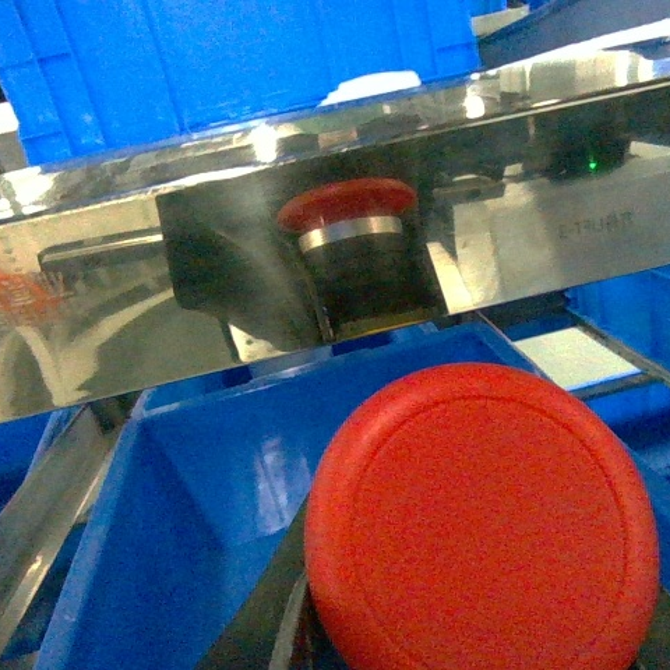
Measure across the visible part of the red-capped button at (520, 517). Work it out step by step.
True span ≈ 4.0 cm
Edge pixels: (307, 517), (652, 517)
Span in the image = 652 − 307 = 345 px
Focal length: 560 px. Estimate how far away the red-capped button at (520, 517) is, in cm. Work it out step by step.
Depth = focal length × true span / span in the image = 560 × 4.0 / 345 = 6.5 cm
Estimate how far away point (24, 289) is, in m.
0.18
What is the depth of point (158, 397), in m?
0.61
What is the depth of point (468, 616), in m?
0.06
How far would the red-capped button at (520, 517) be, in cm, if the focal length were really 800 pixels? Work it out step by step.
Depth = focal length × true span / span in the image = 800 × 4.0 / 345 = 9.3 cm
